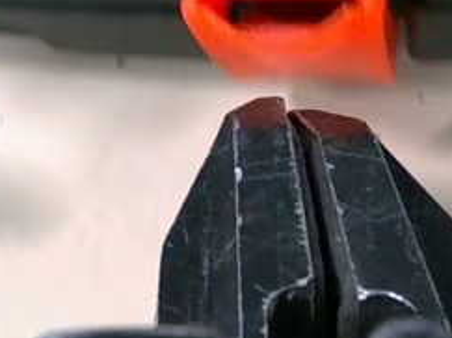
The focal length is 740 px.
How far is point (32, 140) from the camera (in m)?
0.154
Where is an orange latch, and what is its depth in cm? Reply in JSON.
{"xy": [291, 10], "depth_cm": 10.5}
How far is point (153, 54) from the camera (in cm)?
15.3
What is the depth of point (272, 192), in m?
0.077
